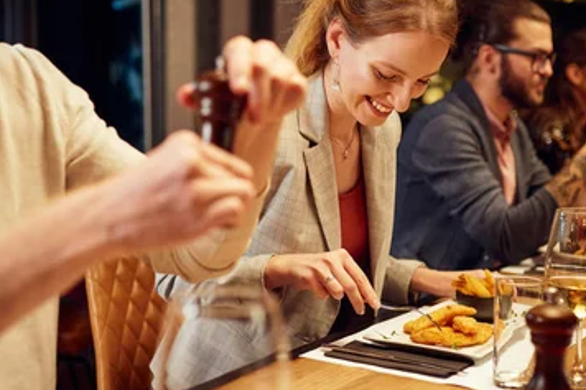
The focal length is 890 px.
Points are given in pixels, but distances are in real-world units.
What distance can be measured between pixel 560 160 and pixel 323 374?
2679 millimetres

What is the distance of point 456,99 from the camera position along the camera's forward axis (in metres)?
3.12

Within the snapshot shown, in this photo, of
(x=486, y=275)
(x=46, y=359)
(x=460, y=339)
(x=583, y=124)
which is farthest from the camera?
(x=583, y=124)

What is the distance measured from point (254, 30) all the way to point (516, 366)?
10.2ft

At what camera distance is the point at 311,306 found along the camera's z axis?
190cm

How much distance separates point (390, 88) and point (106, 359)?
0.85 m

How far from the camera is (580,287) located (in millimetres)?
1431

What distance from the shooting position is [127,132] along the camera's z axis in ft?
14.3

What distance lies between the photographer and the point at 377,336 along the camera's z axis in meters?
1.62

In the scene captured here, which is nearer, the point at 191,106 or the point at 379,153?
the point at 191,106

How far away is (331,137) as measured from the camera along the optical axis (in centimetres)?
210

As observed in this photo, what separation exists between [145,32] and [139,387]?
250cm

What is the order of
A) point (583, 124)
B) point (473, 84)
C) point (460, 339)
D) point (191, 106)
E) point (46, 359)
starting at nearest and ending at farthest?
point (191, 106), point (46, 359), point (460, 339), point (473, 84), point (583, 124)

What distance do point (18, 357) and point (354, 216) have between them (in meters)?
1.05

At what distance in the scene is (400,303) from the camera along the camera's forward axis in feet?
7.24

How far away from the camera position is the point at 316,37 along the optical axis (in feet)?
7.09

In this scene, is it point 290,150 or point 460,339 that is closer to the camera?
point 460,339

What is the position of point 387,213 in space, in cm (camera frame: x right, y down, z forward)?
(23, 4, 215)

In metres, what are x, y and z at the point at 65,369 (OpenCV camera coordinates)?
(-0.84, 0.64, 3.20)

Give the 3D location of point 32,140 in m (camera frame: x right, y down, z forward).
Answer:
(-0.39, -0.08, 1.31)

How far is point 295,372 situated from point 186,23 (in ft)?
9.75

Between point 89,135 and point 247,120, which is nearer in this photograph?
point 247,120

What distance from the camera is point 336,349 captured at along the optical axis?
151 centimetres
